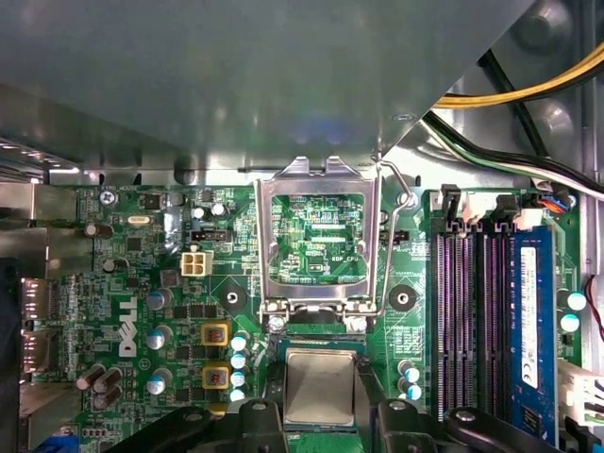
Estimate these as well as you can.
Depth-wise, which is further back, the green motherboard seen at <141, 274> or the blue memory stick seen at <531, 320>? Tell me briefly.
Farther: the green motherboard
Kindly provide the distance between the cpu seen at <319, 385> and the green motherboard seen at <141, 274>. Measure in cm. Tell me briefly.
That's roughly 9.1 centimetres.
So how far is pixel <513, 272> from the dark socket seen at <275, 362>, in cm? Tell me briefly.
They're about 10.7 centimetres apart.
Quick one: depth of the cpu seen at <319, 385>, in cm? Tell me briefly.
The depth is 15.5 centimetres.
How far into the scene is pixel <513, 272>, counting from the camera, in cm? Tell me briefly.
It's 15.5 centimetres away.
